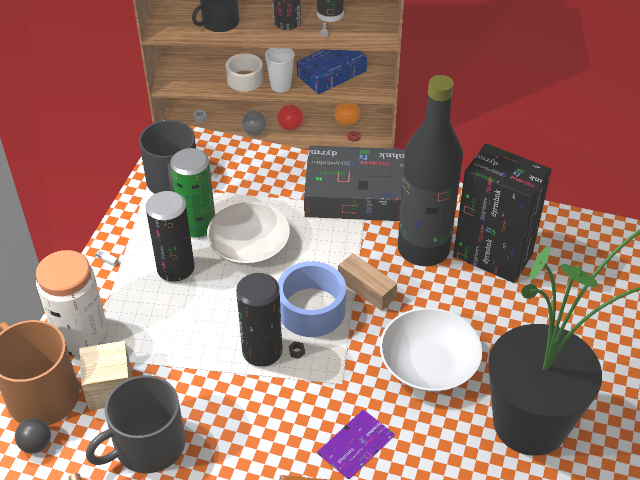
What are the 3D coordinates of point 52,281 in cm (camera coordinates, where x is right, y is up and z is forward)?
(-32.8, -5.1, 128.3)

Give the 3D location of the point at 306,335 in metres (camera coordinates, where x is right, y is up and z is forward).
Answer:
(-0.018, -0.127, 1.395)

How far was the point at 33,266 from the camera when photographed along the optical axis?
2105 millimetres

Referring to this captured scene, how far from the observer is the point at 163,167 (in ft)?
5.01

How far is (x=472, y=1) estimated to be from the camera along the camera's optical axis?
3.17 m

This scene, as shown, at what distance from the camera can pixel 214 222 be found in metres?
1.50

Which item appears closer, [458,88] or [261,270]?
[261,270]

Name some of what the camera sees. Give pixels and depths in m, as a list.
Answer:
- bottle [430, 181]: 1.356 m
- jar [72, 299]: 1.289 m

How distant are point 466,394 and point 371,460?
0.514 ft

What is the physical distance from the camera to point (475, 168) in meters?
1.37

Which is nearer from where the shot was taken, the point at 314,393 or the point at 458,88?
the point at 314,393

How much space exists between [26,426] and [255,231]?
0.44 meters

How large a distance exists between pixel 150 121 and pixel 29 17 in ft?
2.05

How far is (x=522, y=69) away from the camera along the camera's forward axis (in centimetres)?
295.0

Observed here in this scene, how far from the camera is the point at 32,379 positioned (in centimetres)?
123.4

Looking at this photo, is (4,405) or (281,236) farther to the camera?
(281,236)

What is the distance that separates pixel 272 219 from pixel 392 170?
0.19 m

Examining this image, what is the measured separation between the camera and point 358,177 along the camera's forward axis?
153.5cm
